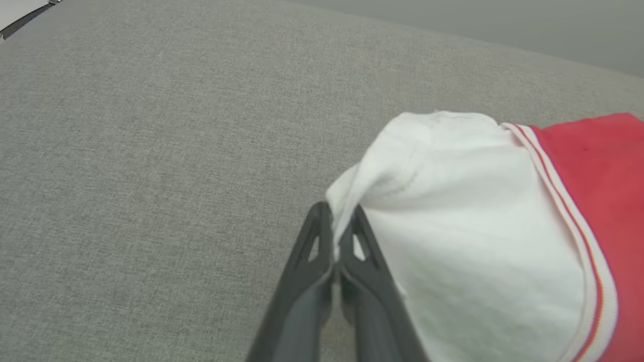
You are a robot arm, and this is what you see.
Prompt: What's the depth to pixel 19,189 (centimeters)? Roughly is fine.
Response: approx. 21cm

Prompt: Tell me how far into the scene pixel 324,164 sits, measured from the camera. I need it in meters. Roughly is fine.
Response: approx. 0.25m

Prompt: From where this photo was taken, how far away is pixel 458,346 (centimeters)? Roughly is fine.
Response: approx. 14cm

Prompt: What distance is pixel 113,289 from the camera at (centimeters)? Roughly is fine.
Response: approx. 18cm

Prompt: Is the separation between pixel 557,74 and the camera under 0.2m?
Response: no

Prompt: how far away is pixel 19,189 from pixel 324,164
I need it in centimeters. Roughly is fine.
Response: approx. 18cm

